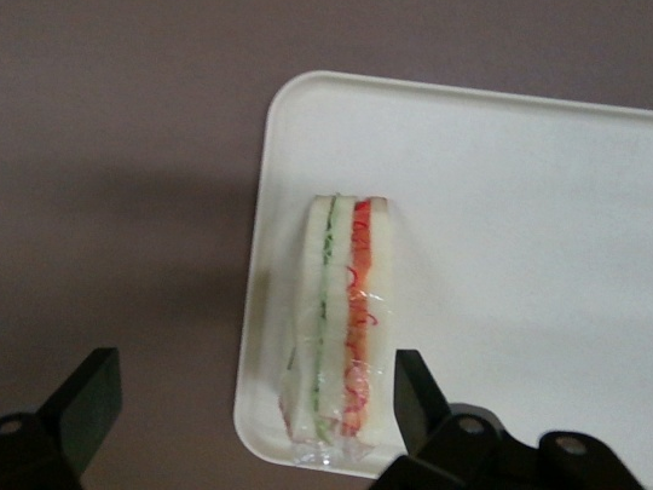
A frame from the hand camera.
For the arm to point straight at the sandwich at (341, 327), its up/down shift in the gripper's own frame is 0.025 m down.
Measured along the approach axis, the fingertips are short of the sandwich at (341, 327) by 0.080 m.
